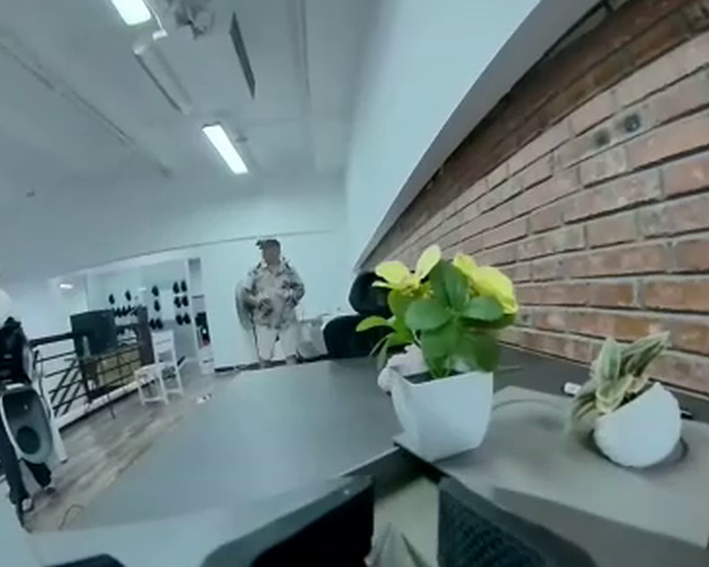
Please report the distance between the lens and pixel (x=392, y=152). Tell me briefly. Somewhere near 4.6 ft.
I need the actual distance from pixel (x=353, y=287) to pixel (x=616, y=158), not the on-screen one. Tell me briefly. Looks like 2.4 ft.
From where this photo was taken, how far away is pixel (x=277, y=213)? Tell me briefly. Roughly 15.7 ft.
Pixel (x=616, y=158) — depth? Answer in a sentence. The camera is 1.2 ft from pixel (x=616, y=158).
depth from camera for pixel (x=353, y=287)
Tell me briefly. Close to 3.0 ft.
